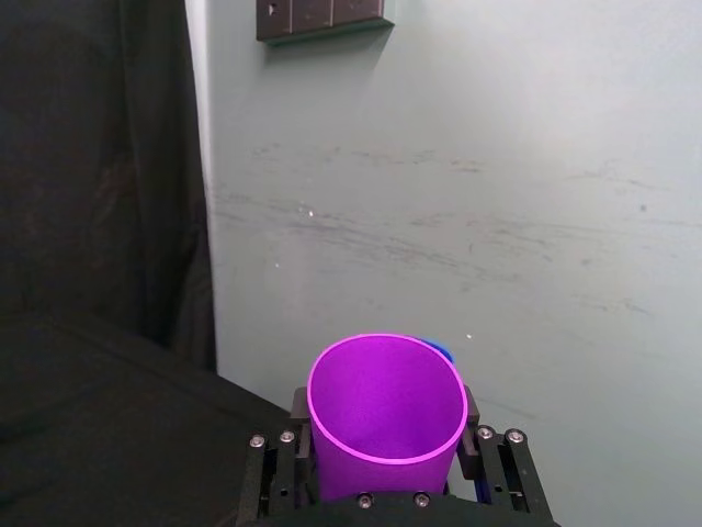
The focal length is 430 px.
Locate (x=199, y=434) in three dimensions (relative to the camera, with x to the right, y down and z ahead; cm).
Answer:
(-15.4, 17.3, 43.8)

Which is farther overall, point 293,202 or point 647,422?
point 293,202

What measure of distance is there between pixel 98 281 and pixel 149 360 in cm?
31.6

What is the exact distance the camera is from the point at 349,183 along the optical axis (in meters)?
0.72

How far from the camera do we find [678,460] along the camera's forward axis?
0.50m

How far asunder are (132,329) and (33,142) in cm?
38.4

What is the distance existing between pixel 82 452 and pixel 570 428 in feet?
1.86

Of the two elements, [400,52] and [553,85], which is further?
[400,52]

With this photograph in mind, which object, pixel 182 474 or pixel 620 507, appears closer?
pixel 182 474

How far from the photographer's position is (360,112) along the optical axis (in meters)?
0.69

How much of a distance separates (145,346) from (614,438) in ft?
2.11

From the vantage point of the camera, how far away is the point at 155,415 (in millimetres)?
464

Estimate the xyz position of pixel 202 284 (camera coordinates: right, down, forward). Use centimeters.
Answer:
(-33.9, 4.7, 98.8)

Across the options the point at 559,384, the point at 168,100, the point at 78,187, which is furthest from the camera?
the point at 168,100

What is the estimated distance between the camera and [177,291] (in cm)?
94.8

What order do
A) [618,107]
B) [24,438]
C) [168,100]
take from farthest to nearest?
[168,100] > [618,107] > [24,438]

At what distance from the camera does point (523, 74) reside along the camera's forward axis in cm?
53.5

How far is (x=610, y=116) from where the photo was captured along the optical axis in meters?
0.49

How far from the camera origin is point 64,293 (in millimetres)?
762

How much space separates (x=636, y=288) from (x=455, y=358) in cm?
26.1

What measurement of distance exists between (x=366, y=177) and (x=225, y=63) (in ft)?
1.38

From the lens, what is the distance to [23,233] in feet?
2.31

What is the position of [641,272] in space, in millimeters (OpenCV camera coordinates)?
(333, 10, 490)
